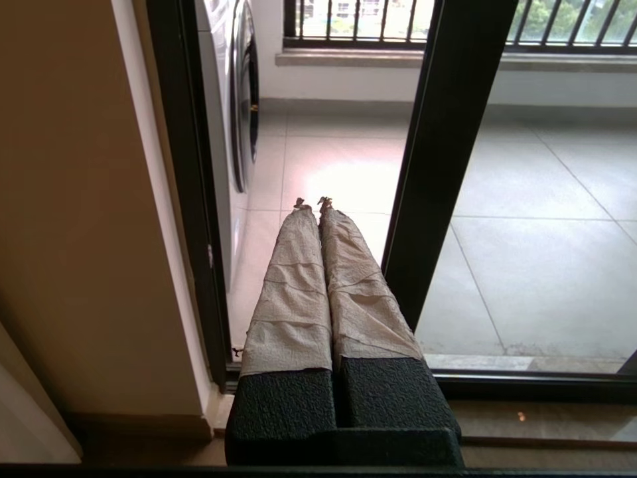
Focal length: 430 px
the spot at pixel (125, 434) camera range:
44 inches
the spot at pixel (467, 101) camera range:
23 inches
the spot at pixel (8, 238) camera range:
27 inches
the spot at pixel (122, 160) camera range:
22 inches
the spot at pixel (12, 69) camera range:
19 inches
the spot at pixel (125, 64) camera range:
19 inches
